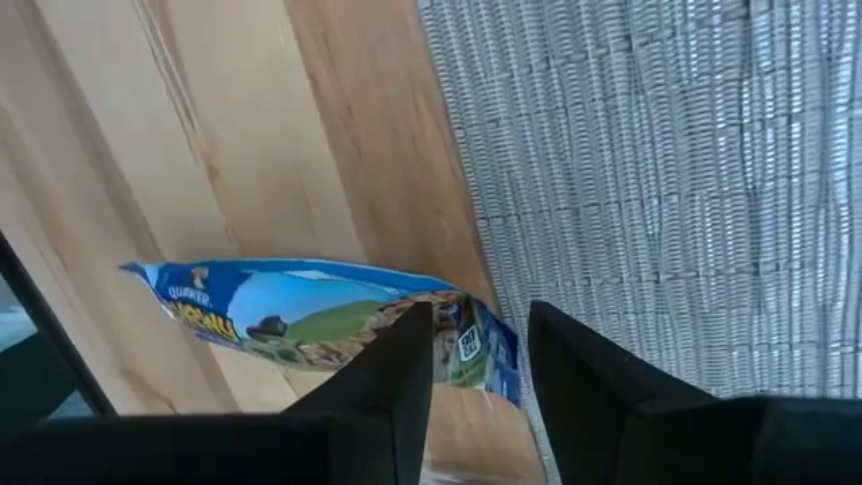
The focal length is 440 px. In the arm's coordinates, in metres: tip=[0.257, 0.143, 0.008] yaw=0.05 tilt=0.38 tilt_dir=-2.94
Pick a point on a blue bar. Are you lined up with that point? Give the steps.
Blue bar: at (470, 342)
Going straight down, the gripper lands at: (500, 284)
Error right in the image ≈ -0.004 m
Error up in the image ≈ -0.011 m
Image right, in the arm's axes = (cos(yaw), sin(yaw)) = (cos(0.05), sin(0.05)) = (0.999, 0.050)
Image up, in the arm's axes = (-sin(yaw), cos(yaw)) = (-0.050, 0.999)
Move = error right * image right + error up * image up = -0.004 * (0.999, 0.050) + (-0.011) * (-0.050, 0.999) = (-0.003, -0.011) m
Target = tip + move = (0.257, 0.143) + (-0.003, -0.011) = (0.254, 0.132) m
Length of the move = sqrt((-0.003)^2 + (-0.011)^2) = 0.011 m
Lined up (within 0.02 m)? 0.011 < 0.02, so yes
